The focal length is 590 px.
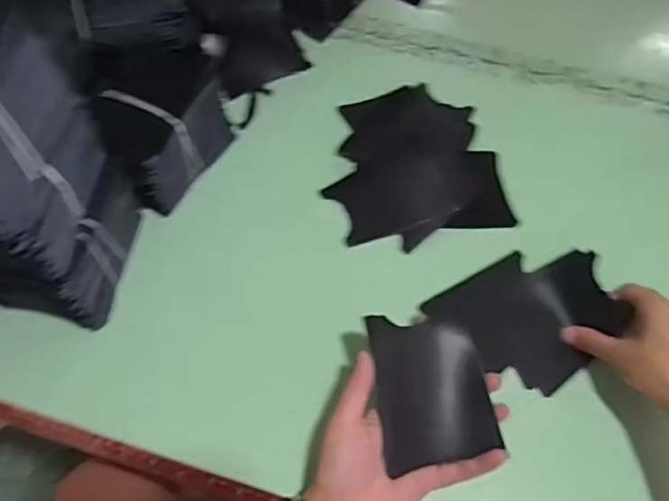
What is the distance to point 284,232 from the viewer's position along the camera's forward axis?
59.0cm

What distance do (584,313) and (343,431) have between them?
0.242m

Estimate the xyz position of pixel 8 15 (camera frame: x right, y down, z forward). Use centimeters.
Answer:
(-19.8, -14.3, 36.1)

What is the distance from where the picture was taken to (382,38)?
715 millimetres

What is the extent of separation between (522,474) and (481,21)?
57.3 cm

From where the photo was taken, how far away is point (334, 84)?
0.673 m

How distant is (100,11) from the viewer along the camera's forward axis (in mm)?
535

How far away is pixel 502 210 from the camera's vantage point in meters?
0.597

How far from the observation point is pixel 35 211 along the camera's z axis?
15.62 inches

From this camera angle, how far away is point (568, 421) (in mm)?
500

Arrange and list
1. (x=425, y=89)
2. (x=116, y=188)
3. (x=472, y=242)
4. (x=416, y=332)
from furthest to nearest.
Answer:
(x=425, y=89)
(x=472, y=242)
(x=116, y=188)
(x=416, y=332)

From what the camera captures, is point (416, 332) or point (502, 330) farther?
point (502, 330)

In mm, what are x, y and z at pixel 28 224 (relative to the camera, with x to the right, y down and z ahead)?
(-200, -17, 389)

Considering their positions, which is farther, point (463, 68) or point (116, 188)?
point (463, 68)

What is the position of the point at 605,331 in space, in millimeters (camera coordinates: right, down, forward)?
(231, 69, 507)

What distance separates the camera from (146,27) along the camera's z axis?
0.550 m

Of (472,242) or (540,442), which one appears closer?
(540,442)

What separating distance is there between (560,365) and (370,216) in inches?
8.75

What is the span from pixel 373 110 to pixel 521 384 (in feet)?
1.081

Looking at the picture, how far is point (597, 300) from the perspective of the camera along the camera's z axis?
520 millimetres

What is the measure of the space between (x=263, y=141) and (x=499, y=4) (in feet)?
1.274

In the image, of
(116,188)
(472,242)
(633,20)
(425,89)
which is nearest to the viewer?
(116,188)

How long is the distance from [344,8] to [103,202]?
0.406 metres
